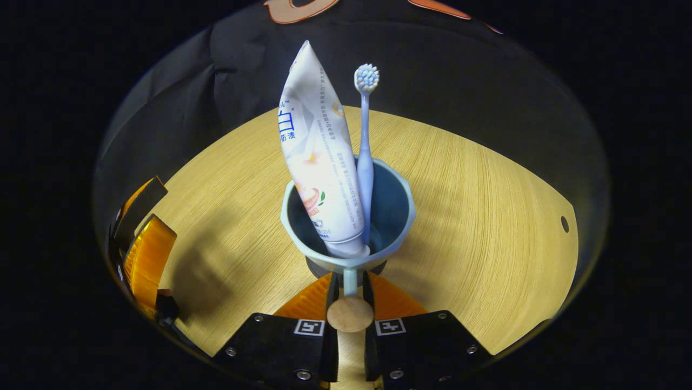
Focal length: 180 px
* **point (205, 213) depth:** 25 cm
* **sensor-to-point (317, 111) distance:** 9 cm
* **the white toothpaste tube seen at (319, 162) z distance from camera:** 9 cm
